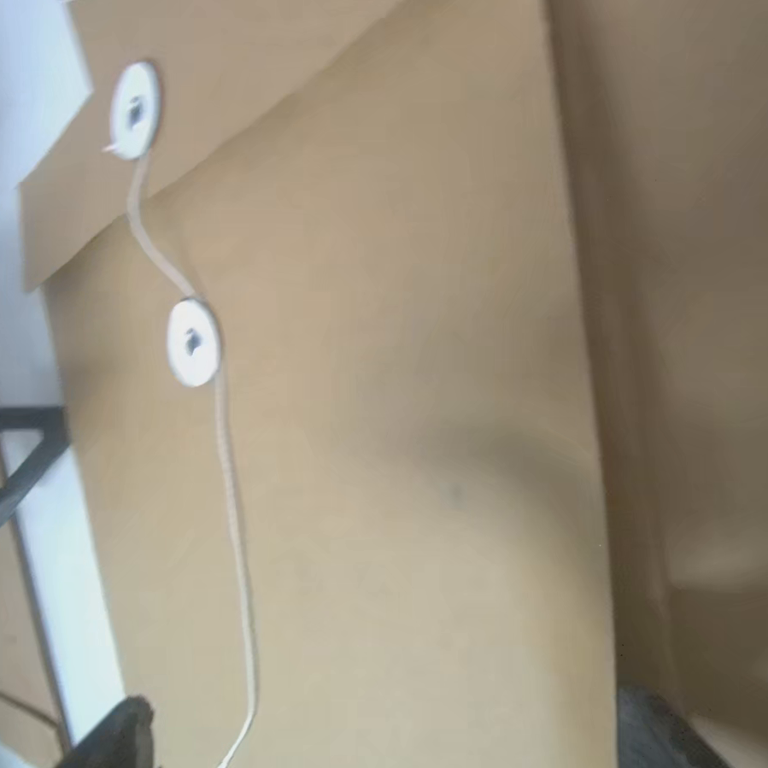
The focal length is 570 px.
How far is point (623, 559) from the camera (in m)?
0.103
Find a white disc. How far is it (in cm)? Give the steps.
Position in the image: (192, 329)
Edge pixels: (193, 299), (193, 386)
Apparent span = 386 - 299 = 87 px
Actual span ≈ 2.6 cm
Depth = focal length * actual span / apparent span = 570 * 2.6 / 87 = 17.0 cm
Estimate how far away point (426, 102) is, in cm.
11.2
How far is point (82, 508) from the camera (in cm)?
26.2
